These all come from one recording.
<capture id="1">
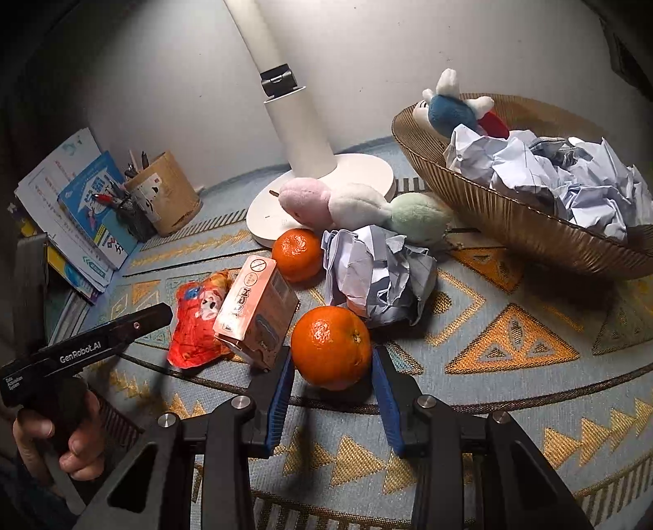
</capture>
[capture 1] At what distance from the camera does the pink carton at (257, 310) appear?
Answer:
131 mm
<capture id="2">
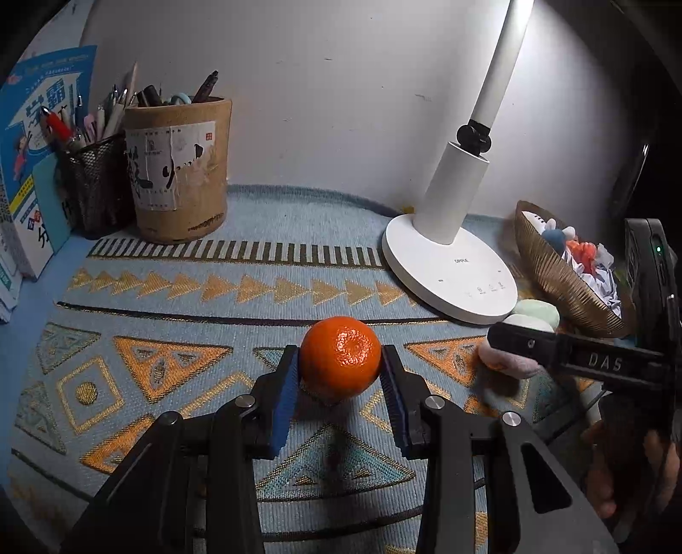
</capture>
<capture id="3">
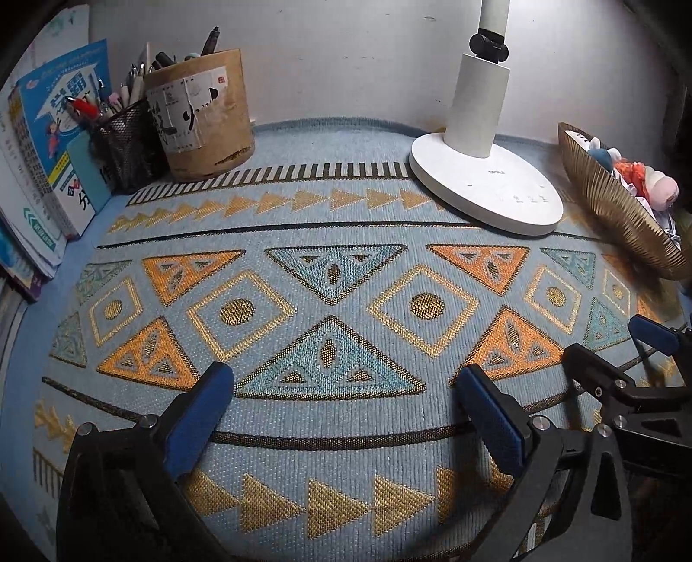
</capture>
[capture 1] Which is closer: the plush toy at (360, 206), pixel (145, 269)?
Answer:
The plush toy at (360, 206)
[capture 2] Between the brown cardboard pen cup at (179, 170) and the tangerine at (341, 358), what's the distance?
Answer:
178 mm
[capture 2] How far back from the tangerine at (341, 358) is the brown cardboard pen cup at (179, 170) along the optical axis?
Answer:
56 mm
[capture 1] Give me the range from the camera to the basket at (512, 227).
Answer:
92 mm
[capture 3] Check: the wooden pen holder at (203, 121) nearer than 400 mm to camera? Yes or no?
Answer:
Yes
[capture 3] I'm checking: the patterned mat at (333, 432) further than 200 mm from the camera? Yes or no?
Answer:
No
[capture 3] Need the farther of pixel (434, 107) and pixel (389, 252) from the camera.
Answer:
Pixel (434, 107)
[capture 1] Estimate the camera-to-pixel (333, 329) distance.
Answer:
108 mm
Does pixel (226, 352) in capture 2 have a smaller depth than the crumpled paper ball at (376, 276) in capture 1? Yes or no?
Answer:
No
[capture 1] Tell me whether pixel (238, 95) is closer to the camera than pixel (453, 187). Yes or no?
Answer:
No
